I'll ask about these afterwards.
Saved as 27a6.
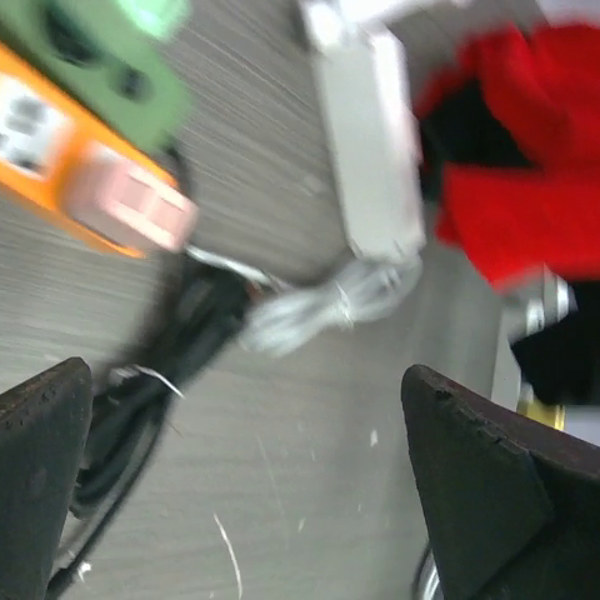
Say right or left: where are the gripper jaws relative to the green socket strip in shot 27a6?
right
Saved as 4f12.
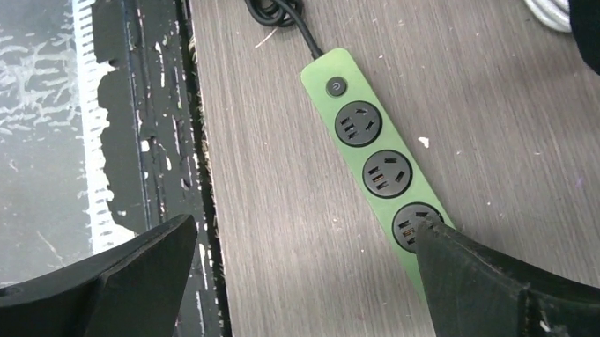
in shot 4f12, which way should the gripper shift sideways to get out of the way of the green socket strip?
left
